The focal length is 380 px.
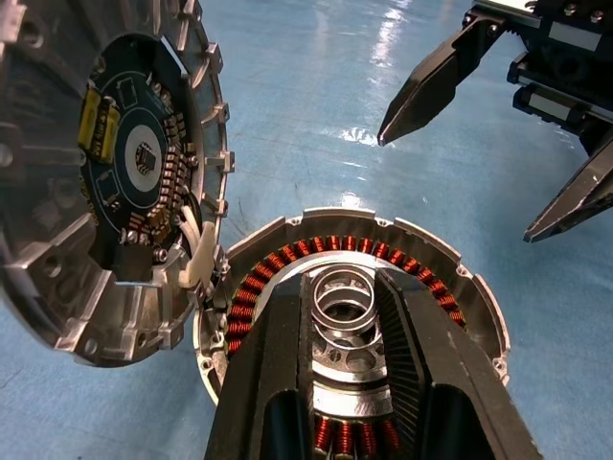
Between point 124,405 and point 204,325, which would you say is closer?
point 204,325

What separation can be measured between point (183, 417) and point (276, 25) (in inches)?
14.45

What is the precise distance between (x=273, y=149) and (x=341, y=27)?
8.99 inches

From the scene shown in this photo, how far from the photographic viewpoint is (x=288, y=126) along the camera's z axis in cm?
25.5

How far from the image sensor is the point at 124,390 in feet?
0.44

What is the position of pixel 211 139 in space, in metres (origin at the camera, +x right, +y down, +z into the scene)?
(-0.030, -0.029, 0.115)

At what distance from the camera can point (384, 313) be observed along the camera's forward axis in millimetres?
90

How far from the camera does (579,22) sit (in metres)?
0.14

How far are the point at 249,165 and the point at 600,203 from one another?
169mm

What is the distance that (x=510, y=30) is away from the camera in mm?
165

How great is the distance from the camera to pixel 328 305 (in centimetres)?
11.3

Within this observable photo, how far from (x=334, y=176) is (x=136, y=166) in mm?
150

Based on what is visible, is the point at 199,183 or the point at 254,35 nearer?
the point at 199,183

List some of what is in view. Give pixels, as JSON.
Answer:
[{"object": "small metal ring", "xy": [343, 298]}]

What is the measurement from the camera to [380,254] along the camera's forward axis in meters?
0.13

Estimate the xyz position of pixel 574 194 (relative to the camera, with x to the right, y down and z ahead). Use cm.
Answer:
(8.6, -1.3, 12.0)

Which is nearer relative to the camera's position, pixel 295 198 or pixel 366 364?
pixel 366 364

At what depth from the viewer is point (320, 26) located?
385 mm
